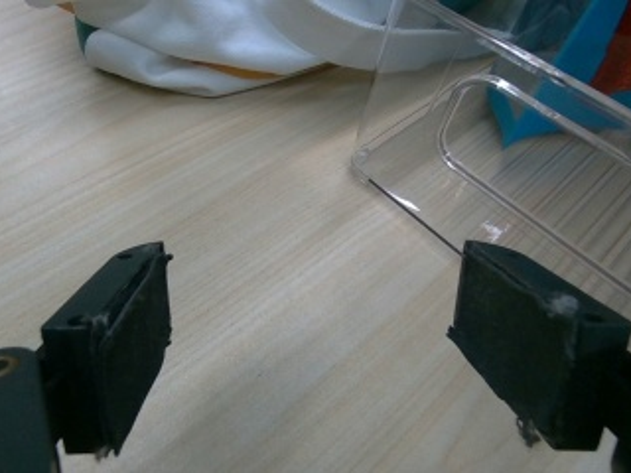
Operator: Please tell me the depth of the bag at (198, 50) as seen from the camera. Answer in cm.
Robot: 18.5
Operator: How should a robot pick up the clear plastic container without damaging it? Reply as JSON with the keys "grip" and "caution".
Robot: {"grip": "Close the jaws gently on one edge or wall of the container", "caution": "Avoid squeezing hard, as rigid clear plastic can crack or scratch"}
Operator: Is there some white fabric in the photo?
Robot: Yes, at the top.
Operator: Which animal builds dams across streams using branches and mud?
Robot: The beaver
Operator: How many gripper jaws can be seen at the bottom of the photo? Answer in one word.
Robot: Two
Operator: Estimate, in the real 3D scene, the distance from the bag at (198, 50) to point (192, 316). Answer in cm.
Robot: 11.8
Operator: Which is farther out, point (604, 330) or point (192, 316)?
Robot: point (192, 316)
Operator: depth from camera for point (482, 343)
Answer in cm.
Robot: 8.6
